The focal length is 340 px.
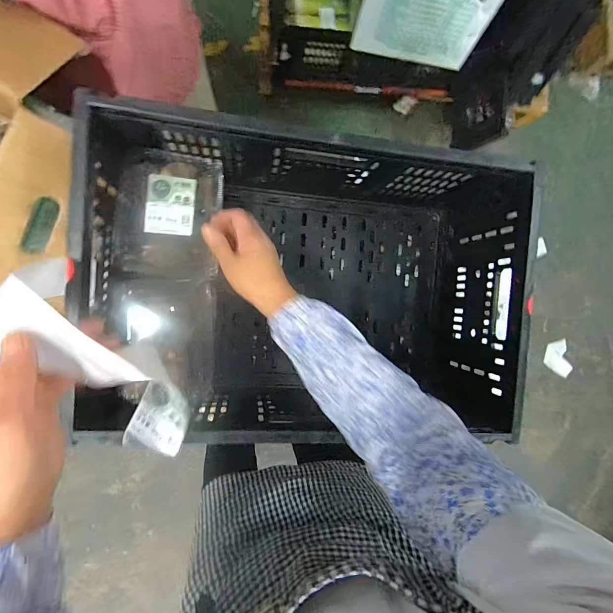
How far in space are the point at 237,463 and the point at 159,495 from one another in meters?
0.49

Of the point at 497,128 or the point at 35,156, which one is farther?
the point at 497,128

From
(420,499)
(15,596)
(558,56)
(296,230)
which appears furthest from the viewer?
(558,56)

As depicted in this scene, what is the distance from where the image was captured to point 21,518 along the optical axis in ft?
0.70

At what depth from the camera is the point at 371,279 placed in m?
0.68

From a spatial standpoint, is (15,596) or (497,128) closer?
(15,596)

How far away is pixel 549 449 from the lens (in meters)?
1.38

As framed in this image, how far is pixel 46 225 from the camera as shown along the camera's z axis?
0.52 meters

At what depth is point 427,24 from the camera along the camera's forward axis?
0.77 metres

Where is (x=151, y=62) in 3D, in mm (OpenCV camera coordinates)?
(-263, -413, 577)

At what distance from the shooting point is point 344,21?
0.96 m

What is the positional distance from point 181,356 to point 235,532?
1.023 feet

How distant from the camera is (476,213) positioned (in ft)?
2.01

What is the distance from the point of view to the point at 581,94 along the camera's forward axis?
52.06 inches

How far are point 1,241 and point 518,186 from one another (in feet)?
2.46

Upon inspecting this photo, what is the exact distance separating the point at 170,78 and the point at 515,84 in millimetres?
934

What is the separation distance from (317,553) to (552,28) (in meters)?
1.26

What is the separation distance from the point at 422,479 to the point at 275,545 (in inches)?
12.39

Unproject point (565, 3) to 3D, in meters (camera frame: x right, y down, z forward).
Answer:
(0.618, -0.723, 0.830)

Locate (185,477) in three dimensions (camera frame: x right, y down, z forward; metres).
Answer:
(-0.430, 0.611, 1.182)

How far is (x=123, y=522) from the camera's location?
1157 millimetres

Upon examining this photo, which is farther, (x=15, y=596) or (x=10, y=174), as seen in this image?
(x=10, y=174)

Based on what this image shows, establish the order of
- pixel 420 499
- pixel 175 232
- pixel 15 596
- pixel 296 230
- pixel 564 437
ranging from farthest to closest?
pixel 564 437, pixel 296 230, pixel 175 232, pixel 420 499, pixel 15 596
